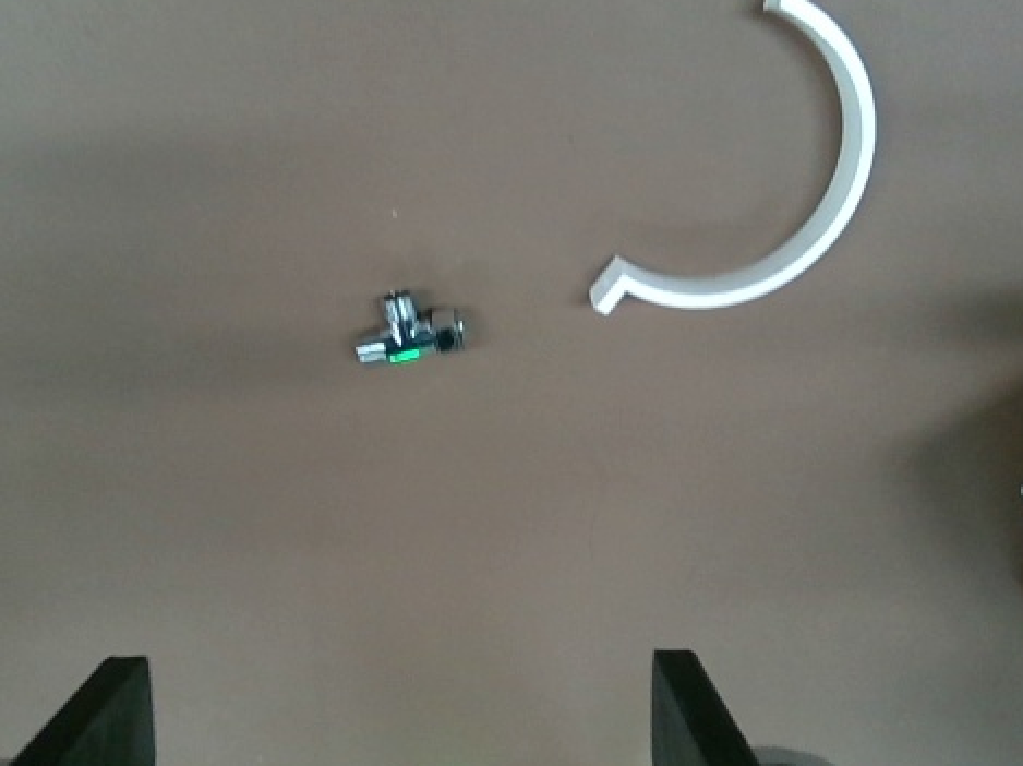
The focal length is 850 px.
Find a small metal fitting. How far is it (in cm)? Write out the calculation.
Position in the image: (413, 332)
Edge pixels: (410, 295), (410, 361)
Apparent size = 361 - 295 = 66 px
Real size: about 3.6 cm
Depth = focal length * real size / apparent size = 850 * 3.6 / 66 = 46.4 cm
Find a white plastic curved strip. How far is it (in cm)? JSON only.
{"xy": [624, 278], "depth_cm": 44.3}
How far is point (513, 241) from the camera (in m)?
0.454
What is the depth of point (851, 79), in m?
0.404
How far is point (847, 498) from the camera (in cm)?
51.2
